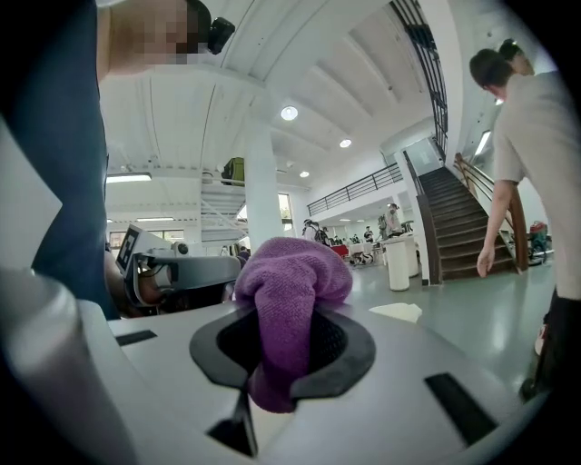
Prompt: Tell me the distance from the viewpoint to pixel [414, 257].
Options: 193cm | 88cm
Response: 193cm

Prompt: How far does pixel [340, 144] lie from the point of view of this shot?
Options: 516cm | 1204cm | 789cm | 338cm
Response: 516cm

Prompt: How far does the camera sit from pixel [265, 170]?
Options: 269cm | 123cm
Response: 123cm

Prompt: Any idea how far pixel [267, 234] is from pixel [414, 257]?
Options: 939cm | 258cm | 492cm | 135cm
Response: 258cm

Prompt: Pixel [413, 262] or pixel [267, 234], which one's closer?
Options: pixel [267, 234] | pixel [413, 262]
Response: pixel [267, 234]

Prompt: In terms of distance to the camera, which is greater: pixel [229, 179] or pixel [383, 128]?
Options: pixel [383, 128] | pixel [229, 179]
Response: pixel [383, 128]

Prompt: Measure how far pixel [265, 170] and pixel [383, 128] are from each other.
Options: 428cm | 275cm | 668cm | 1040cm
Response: 668cm

